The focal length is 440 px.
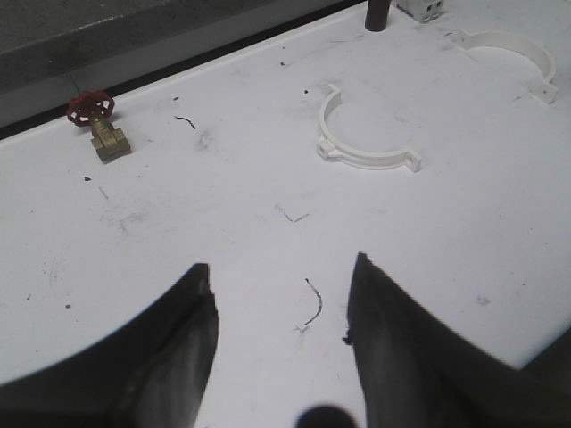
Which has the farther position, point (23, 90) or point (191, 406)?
point (23, 90)

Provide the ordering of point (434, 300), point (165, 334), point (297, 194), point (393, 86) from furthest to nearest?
point (393, 86) → point (297, 194) → point (434, 300) → point (165, 334)

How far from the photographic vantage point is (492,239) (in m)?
0.41

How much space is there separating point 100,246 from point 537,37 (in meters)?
0.61

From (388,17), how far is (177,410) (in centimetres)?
65.3

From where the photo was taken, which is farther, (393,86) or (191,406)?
(393,86)

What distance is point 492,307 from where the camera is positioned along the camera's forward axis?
1.198 feet

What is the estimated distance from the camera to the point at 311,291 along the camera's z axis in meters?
0.38

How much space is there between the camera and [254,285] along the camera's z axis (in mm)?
382

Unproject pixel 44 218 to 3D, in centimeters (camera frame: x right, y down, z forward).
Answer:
(-23.6, 2.4, 43.0)

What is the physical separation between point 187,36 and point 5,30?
19.5 centimetres

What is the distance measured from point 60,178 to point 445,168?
404 millimetres

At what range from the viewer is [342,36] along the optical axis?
0.61 metres

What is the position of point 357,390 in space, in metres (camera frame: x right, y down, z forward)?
(0.053, 0.146, 0.328)

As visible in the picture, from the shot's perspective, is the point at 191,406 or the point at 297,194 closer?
the point at 191,406

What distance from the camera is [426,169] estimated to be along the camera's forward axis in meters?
0.46

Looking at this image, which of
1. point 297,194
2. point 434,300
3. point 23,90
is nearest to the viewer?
point 434,300

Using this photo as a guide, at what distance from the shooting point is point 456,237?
40.8 centimetres

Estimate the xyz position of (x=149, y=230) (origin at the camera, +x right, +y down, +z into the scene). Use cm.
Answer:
(-13.1, 3.5, 42.0)

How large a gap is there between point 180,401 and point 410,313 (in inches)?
1.98

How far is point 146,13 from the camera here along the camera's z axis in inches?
19.32

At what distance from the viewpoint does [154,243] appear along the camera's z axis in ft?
1.35

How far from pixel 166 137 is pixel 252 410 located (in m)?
0.30
